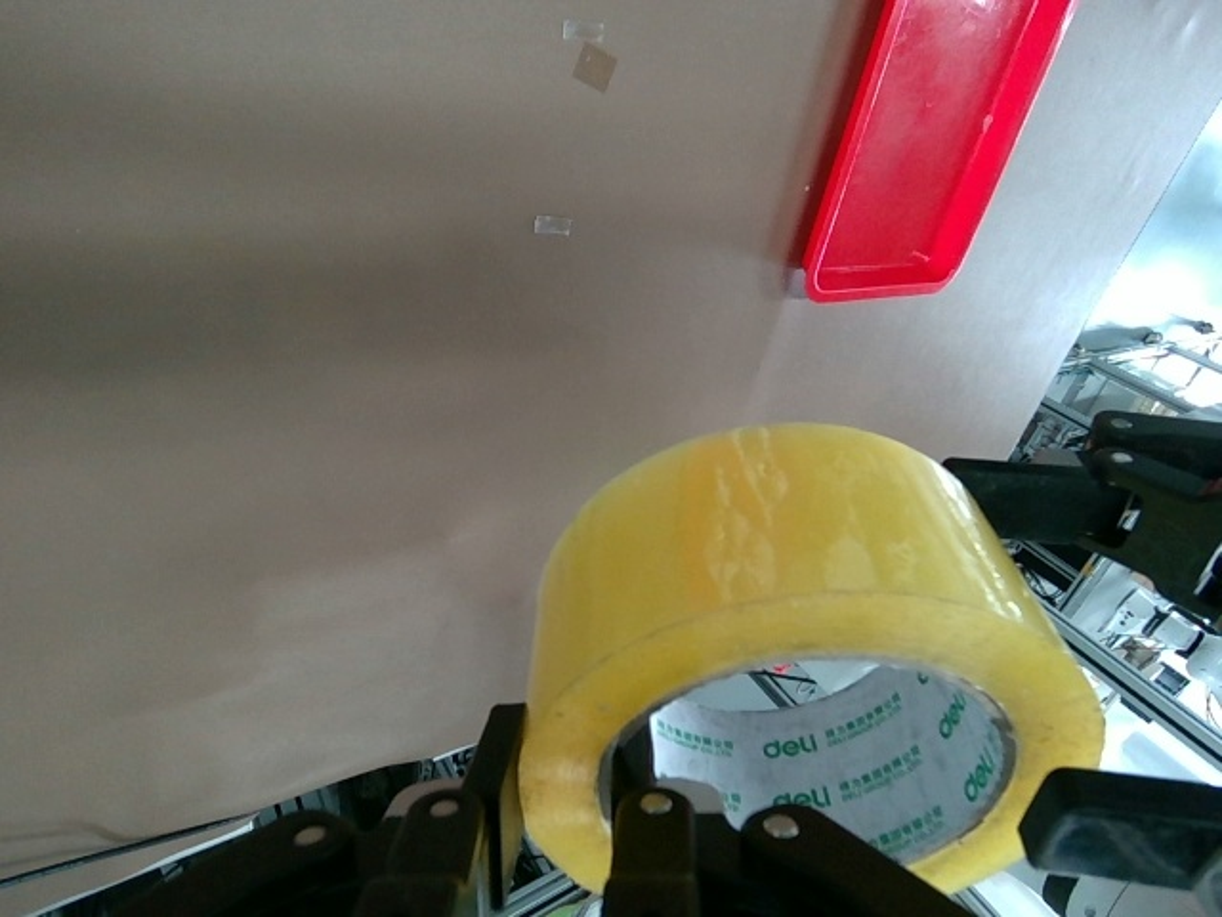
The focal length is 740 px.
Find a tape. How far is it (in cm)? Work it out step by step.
Pixel: (760, 545)
Endpoints: (535, 657), (1070, 657)
Apparent size = 1070 - 535 = 535 px
Physical size ≈ 9.7 cm
Distance from the camera = focal length * physical size / apparent size = 740 * 9.7 / 535 = 13.4 cm
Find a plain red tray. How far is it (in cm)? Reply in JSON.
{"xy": [957, 67], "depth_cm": 73.8}
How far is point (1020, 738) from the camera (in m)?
0.139
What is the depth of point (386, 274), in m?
0.518
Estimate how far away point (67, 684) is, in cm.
55.1
